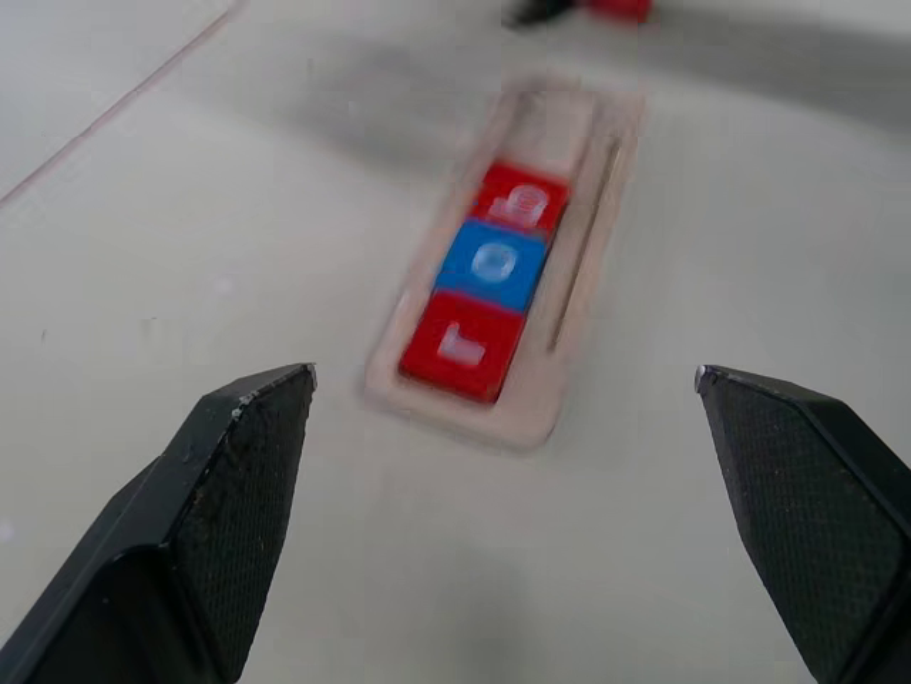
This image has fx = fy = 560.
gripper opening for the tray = 6.4cm
